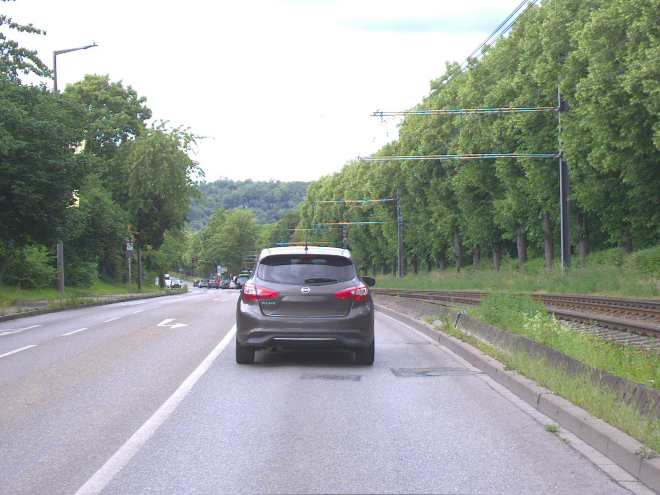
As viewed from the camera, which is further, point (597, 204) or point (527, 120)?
point (527, 120)

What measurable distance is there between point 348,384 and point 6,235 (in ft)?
115

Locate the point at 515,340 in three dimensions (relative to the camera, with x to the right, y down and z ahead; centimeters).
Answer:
(254, 126, 1931)

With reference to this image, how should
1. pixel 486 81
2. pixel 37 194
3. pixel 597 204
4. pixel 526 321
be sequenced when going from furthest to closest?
1. pixel 486 81
2. pixel 597 204
3. pixel 37 194
4. pixel 526 321

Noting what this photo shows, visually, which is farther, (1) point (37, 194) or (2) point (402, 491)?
(1) point (37, 194)

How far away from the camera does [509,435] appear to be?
11214 millimetres

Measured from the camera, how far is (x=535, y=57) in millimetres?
66223

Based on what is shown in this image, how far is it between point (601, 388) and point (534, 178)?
61615mm

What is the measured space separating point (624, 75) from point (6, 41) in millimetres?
23843

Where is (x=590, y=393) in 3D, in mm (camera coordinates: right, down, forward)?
(2251, 1250, 12172)

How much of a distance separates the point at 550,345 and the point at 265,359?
11.4ft

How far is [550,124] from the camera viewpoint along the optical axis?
6504 cm

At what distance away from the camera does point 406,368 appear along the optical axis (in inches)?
710

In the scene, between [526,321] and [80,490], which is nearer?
[80,490]

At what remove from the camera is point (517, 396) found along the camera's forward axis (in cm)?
1449

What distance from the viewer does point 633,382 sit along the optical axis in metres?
12.1

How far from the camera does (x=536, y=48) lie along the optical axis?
65966 mm

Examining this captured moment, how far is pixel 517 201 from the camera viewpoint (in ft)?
255

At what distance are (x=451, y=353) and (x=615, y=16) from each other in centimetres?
3020

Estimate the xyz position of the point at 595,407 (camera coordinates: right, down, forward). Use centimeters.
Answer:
(222, 132, 1176)

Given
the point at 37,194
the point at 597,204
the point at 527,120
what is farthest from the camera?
the point at 527,120

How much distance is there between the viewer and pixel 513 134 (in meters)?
70.7

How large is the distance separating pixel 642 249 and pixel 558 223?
51.5 ft
